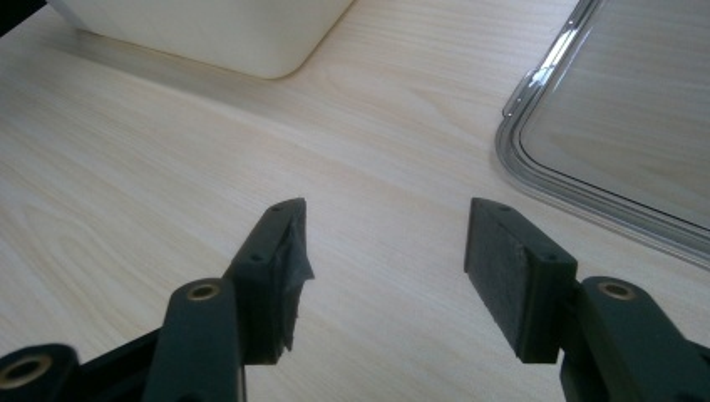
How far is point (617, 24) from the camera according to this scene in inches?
8.89

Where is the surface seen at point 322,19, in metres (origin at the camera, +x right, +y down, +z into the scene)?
(-0.022, -0.128, 0.255)

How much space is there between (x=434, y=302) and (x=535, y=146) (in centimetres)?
9.9

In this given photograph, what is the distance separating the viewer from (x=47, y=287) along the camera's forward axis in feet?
0.695

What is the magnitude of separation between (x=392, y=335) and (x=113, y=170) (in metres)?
0.220

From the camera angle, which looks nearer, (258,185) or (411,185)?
(411,185)

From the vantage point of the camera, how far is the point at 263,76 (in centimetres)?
26.2

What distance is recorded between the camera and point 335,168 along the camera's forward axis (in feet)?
0.707

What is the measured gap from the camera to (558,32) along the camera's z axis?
23.5 centimetres

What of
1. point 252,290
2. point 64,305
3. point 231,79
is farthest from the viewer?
point 231,79

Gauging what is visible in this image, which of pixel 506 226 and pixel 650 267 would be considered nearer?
pixel 506 226

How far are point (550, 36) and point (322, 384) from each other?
24.7cm

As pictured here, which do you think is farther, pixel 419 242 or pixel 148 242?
pixel 148 242

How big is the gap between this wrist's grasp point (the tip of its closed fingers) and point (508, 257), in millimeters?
40

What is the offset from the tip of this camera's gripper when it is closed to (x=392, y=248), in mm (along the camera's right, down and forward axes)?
(10, 18, 71)

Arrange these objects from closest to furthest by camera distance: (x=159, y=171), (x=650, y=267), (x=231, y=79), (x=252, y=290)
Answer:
(x=252, y=290) → (x=650, y=267) → (x=159, y=171) → (x=231, y=79)

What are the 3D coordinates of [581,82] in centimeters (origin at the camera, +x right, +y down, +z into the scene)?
(13.2, -6.8, 20.9)

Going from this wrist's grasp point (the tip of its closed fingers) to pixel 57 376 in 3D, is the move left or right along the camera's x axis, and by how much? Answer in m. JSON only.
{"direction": "left", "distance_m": 0.051}

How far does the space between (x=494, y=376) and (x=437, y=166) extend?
0.349 ft

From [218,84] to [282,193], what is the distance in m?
0.120

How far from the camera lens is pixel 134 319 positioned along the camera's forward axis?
191 millimetres

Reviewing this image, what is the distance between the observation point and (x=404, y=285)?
173 millimetres

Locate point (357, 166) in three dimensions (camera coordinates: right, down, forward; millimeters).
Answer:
(2, -20, 213)

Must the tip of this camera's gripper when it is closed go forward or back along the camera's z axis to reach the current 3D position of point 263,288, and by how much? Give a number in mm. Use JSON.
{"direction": "back", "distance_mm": 42}

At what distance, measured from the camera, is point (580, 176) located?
180 millimetres

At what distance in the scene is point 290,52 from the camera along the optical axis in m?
0.247

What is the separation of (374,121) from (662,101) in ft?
0.512
